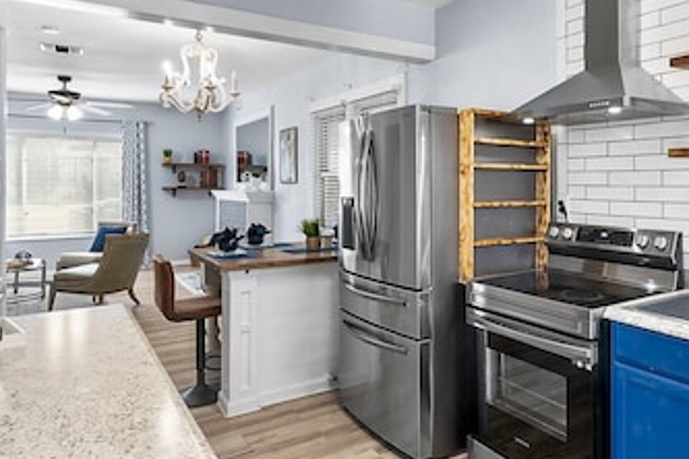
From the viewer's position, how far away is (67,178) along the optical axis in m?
9.53

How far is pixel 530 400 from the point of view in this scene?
2460 mm

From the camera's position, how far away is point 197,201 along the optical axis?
10076mm

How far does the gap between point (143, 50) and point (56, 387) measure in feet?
16.2

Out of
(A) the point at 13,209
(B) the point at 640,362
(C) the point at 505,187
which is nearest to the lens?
(B) the point at 640,362

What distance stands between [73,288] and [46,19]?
2821 mm

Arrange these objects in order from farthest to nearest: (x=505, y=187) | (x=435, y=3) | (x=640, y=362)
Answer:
(x=435, y=3) → (x=505, y=187) → (x=640, y=362)

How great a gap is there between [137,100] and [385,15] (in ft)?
21.4

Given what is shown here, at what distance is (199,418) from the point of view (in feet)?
12.0

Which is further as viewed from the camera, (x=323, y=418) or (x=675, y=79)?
(x=323, y=418)

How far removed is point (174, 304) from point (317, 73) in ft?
10.7

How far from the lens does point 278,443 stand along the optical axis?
10.6ft

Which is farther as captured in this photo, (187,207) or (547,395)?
(187,207)

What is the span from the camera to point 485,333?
8.80ft

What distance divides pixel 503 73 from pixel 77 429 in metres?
2.90

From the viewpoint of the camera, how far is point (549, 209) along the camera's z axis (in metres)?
3.09

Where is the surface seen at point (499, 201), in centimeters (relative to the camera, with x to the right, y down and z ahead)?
(86, -15, 298)

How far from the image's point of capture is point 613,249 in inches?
103

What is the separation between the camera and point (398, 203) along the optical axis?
2912 millimetres

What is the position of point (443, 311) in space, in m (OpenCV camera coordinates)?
(0.52, 0.41, 2.88)

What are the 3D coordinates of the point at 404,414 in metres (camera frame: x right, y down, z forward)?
(0.33, 0.92, 2.96)

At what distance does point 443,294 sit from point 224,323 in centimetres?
146

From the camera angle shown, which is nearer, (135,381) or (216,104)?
(135,381)
